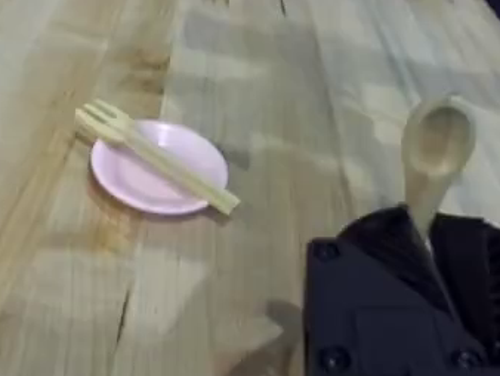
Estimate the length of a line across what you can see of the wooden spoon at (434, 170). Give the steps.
Actual size: about 2.2 cm
Opposite edges: (401, 155), (455, 180)
Apparent size = sqrt((455 - 401)^2 + (180 - 155)^2) = 60 px
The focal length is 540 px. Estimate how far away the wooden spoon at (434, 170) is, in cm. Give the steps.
Distance = focal length * actual size / apparent size = 540 * 2.2 / 60 = 19.8 cm
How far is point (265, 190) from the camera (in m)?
0.349
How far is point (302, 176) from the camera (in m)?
0.372
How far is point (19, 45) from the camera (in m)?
0.375
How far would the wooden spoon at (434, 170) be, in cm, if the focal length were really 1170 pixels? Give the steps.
Distance = focal length * actual size / apparent size = 1170 * 2.2 / 60 = 42.9 cm
